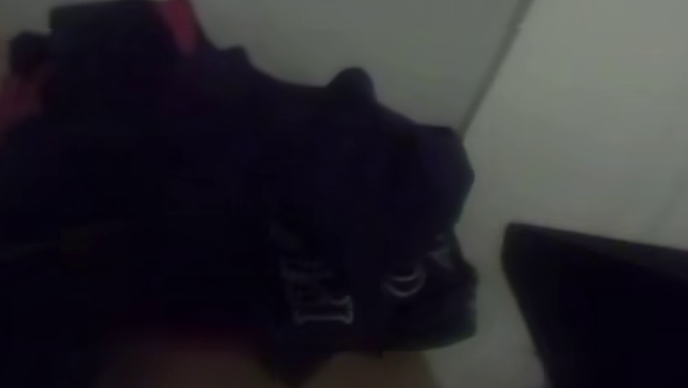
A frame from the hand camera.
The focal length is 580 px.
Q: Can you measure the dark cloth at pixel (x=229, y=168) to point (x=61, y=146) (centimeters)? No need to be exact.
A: 8 cm
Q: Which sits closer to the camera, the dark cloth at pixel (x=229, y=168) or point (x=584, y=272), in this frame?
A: Point (x=584, y=272)
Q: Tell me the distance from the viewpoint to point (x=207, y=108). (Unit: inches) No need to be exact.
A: 11 in
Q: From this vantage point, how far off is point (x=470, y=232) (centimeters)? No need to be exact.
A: 98 cm
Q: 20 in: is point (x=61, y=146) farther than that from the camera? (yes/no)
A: No
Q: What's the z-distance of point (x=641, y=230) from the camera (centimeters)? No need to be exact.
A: 116 cm
